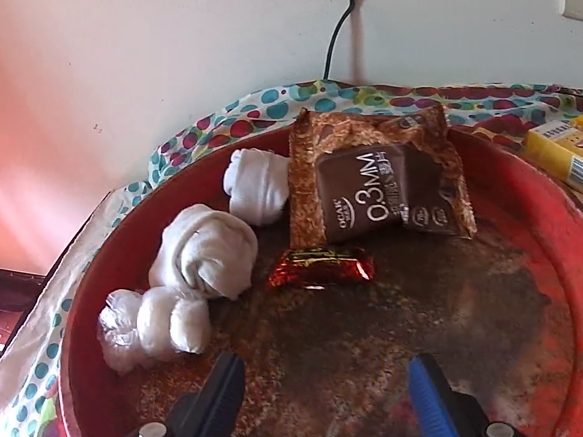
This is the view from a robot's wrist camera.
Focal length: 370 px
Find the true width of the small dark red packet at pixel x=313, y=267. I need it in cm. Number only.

2.4

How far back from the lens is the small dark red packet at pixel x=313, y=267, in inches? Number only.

8.4

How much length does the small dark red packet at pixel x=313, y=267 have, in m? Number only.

0.059

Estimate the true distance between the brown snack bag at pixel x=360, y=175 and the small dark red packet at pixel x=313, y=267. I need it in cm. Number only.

7.0

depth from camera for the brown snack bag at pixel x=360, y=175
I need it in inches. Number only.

9.3

